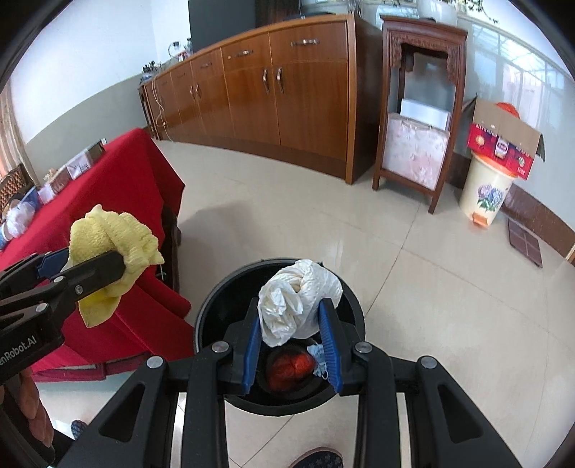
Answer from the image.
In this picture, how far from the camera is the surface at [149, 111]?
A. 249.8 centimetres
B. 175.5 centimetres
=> B
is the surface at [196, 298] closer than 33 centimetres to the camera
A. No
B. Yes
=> A
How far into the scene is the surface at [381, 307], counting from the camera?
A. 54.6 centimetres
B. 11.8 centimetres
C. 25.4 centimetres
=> A
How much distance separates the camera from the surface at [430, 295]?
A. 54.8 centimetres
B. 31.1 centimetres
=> A
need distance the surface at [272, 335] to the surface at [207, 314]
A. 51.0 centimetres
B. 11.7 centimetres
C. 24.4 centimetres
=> C
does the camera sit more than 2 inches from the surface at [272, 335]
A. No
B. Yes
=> B
